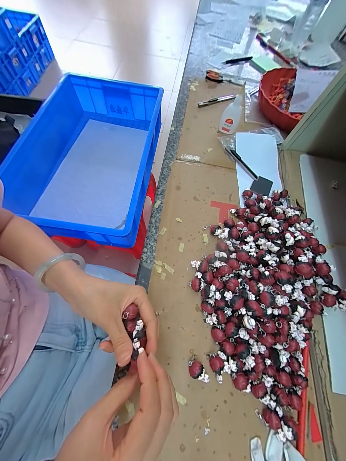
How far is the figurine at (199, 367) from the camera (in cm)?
23.2
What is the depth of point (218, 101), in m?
0.477
